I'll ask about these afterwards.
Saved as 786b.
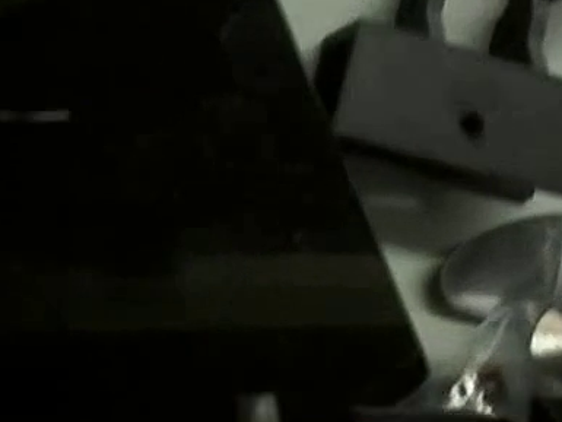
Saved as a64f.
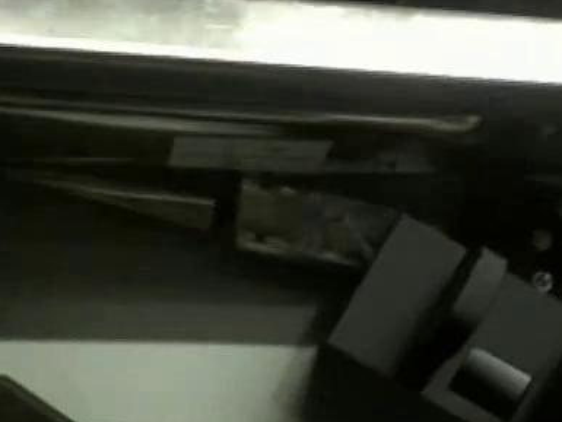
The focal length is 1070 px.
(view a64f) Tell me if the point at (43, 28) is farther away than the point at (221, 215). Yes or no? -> no
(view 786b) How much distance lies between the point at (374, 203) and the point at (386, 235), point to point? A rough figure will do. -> about 10 mm
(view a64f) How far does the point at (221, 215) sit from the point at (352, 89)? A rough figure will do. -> about 61 mm
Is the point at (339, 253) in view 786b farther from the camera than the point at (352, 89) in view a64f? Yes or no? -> yes
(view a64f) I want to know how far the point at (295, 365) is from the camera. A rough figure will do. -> about 274 mm
